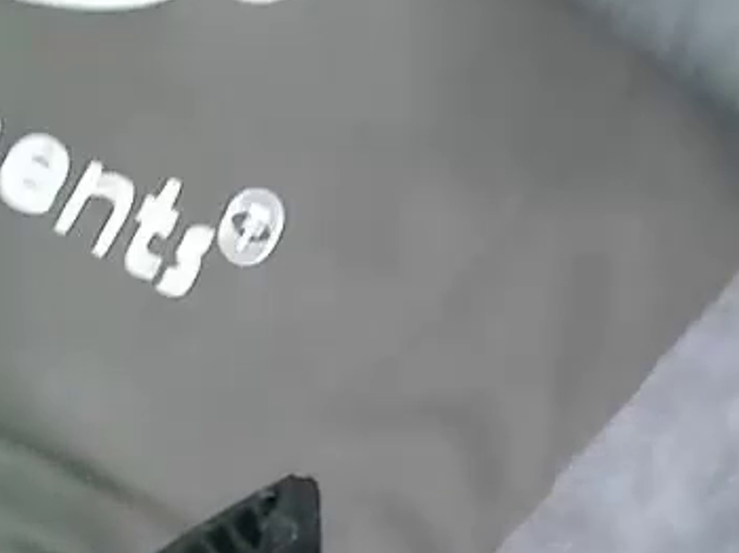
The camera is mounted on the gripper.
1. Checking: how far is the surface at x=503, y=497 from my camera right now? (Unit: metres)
0.223 metres
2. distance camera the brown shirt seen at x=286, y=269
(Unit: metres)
0.212 metres
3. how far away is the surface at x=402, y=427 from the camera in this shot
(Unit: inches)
8.7 inches
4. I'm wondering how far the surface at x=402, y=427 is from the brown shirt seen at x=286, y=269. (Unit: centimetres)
4.6 centimetres
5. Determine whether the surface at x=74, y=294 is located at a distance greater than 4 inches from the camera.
yes
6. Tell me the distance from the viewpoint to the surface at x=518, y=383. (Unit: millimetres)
216 millimetres
